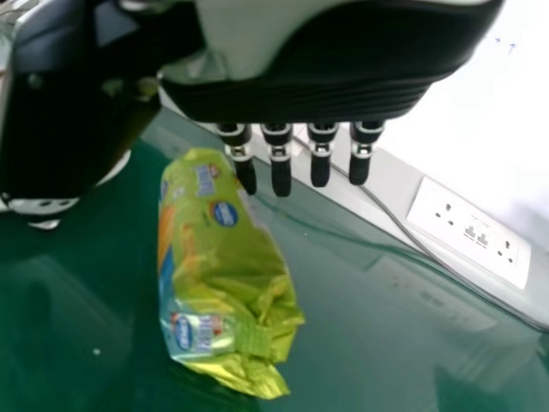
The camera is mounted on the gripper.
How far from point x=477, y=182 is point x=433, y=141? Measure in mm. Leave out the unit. 97
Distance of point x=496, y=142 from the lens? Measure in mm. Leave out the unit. 427
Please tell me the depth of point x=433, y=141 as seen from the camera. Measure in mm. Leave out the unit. 451
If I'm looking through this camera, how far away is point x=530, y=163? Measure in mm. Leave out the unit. 421
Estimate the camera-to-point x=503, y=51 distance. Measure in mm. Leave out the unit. 383
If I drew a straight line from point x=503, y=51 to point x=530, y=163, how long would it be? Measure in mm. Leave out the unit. 176
